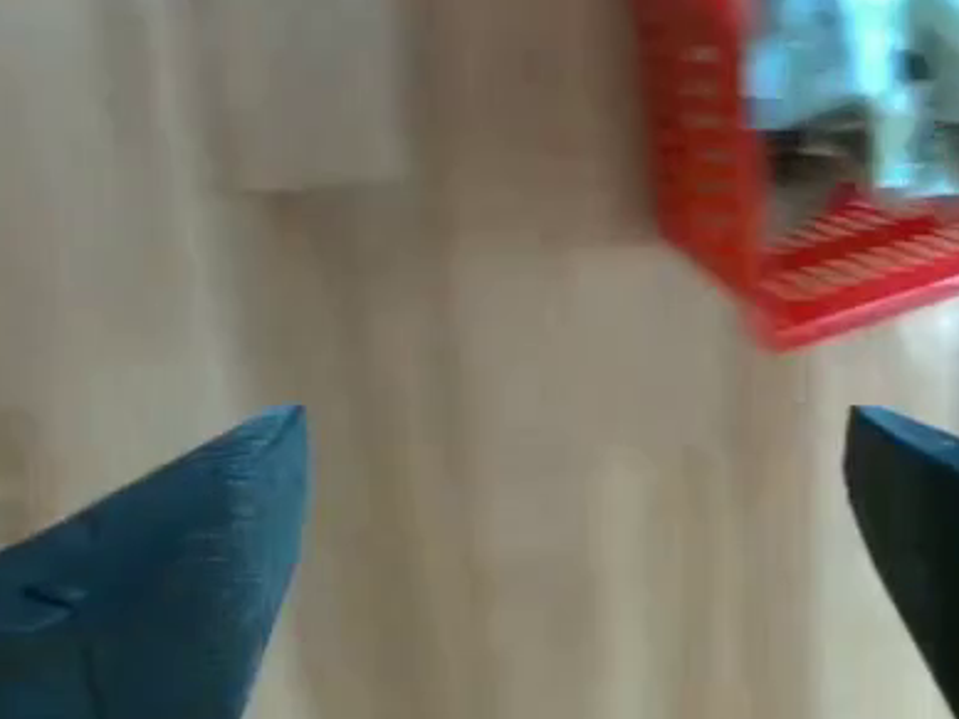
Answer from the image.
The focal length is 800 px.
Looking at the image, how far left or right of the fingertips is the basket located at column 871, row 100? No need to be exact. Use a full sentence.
Compared with the fingertips, the basket located at column 871, row 100 sits off to the side by 3 inches right.
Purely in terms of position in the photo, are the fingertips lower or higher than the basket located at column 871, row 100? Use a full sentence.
In the photo, the fingertips appear lower than the basket located at column 871, row 100.
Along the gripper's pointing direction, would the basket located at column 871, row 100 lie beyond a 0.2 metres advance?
No
